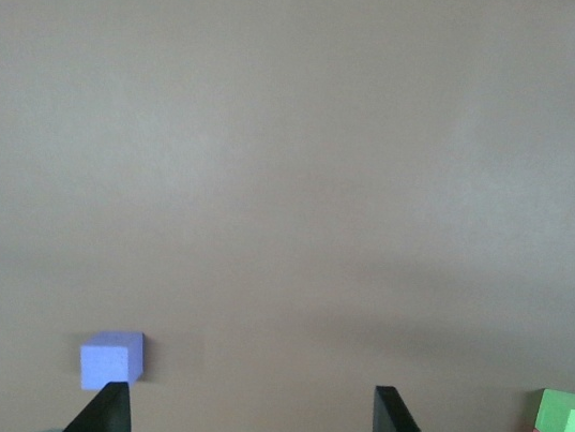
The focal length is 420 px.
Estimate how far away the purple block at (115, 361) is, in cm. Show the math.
Actual span: about 8.0 cm
Edges: (80, 361), (142, 361)
Span in pixels = 142 - 80 = 62 px
Depth = focal length * actual span / span in pixels = 420 * 8.0 / 62 = 54.2 cm
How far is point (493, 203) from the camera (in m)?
0.562
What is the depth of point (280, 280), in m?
0.578
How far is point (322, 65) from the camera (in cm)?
54.3
